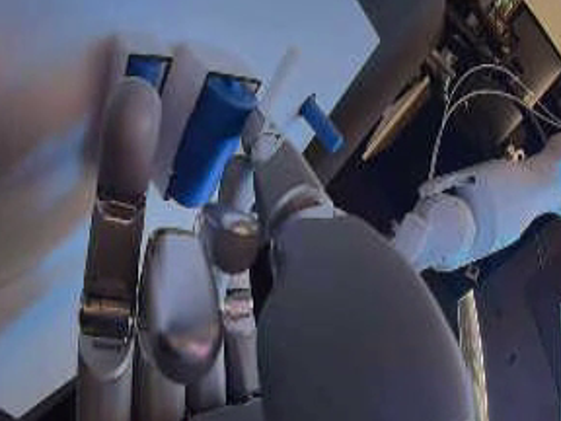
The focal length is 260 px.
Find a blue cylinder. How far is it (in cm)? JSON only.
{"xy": [217, 121], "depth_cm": 11.3}
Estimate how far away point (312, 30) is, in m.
0.16
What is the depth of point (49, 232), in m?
0.11
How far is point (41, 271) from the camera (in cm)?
12.0
